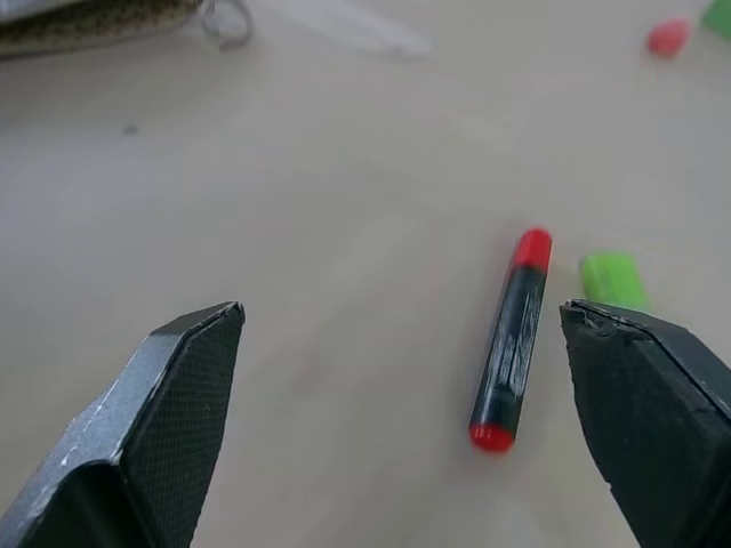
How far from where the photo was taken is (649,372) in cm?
6.9

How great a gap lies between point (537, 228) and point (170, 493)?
0.223m

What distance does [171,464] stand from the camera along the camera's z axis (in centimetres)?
6.5

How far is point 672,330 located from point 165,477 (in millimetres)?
82

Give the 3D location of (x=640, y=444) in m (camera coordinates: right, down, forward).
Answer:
(0.044, 0.027, 0.070)

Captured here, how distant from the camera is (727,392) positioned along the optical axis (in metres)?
0.061

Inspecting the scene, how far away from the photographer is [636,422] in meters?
0.071

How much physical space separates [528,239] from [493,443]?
116mm

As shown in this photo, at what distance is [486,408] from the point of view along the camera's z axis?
0.572ft

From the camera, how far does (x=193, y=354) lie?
0.075 metres

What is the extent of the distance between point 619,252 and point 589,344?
0.204 meters

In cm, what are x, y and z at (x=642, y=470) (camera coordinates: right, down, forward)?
(4.4, 3.1, 7.0)

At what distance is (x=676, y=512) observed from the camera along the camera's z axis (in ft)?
0.205

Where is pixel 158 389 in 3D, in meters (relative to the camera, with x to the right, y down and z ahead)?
(-0.029, 0.017, 0.064)

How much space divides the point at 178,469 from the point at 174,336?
0.021 meters

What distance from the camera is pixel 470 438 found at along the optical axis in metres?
0.181

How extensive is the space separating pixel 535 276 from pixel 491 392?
0.069m

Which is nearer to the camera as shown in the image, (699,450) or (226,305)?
(699,450)

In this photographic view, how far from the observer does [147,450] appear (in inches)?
2.35
